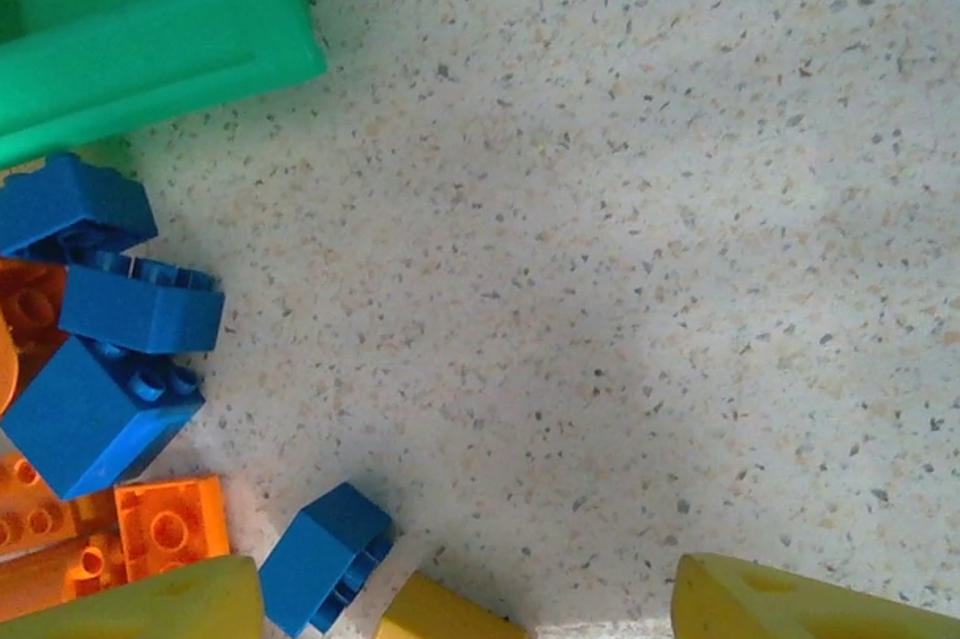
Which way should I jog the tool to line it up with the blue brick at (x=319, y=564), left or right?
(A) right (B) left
B
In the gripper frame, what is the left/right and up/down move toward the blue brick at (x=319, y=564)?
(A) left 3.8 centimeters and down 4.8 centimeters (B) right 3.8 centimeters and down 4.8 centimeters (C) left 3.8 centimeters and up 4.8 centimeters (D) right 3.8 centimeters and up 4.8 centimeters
A
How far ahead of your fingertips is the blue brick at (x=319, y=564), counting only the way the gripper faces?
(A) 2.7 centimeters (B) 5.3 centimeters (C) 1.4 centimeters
B
